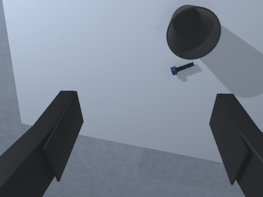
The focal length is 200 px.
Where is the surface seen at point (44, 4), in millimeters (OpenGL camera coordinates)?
(-171, 187, -393)

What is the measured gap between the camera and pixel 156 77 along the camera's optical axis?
0.464 m

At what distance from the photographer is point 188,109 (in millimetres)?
512

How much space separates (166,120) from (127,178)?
1679 millimetres

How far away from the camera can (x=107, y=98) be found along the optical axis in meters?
0.516

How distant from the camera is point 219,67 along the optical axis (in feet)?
1.415

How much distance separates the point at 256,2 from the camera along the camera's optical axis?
34.5 centimetres

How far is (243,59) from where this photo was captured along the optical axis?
413 mm

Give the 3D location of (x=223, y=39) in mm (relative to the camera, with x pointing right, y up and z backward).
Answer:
(192, 124, -392)

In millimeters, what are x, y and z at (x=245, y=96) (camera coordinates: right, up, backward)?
(286, 5, -469)

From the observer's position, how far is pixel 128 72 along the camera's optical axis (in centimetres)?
46.5

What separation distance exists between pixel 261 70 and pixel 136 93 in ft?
0.973

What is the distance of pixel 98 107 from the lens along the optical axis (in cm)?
53.8

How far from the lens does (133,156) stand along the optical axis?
71.89 inches
